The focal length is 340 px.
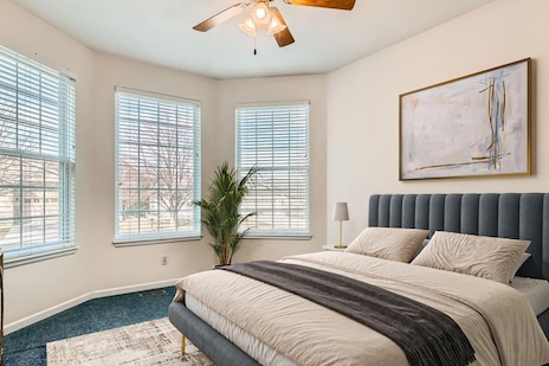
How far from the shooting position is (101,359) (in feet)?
8.05

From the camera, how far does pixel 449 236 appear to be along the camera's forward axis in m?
2.80

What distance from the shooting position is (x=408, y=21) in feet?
10.9

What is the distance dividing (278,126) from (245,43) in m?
1.31

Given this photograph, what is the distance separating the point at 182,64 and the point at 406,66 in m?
2.64

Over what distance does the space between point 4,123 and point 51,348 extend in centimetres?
192

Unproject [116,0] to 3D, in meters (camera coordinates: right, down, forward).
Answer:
(-1.32, -1.51, 2.94)

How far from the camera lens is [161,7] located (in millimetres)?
3046

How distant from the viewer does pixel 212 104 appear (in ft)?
16.0

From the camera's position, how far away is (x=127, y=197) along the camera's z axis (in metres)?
4.19

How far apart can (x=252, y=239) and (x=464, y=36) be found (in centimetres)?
330

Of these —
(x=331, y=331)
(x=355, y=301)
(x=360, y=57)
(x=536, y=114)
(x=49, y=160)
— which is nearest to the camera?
(x=331, y=331)

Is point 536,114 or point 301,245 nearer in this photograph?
point 536,114

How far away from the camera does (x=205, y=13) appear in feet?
10.4

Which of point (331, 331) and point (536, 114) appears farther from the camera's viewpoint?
point (536, 114)

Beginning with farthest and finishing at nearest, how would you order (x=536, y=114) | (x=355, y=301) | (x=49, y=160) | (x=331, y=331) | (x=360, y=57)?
1. (x=360, y=57)
2. (x=49, y=160)
3. (x=536, y=114)
4. (x=355, y=301)
5. (x=331, y=331)

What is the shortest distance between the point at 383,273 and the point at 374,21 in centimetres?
233

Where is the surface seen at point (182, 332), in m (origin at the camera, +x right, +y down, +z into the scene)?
(-0.64, 1.04, 2.36)

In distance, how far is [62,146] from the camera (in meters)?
3.62

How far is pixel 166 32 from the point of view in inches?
138

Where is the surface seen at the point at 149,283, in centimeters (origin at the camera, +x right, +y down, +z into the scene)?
(-157, 127, 428)

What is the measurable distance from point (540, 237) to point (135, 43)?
4156 millimetres
